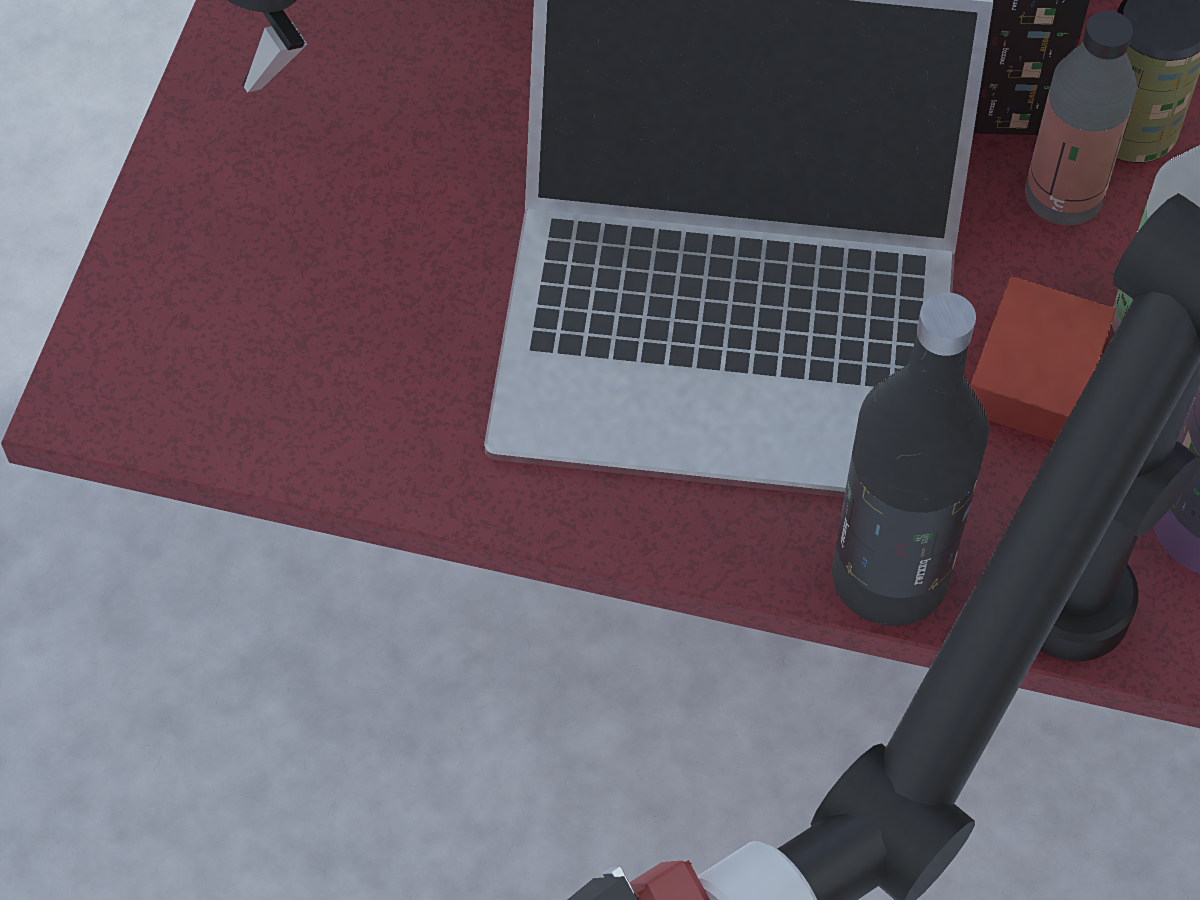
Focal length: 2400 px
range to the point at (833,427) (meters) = 1.60
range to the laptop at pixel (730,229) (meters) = 1.68
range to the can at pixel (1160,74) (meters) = 1.63
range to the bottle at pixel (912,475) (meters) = 1.37
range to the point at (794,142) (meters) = 1.64
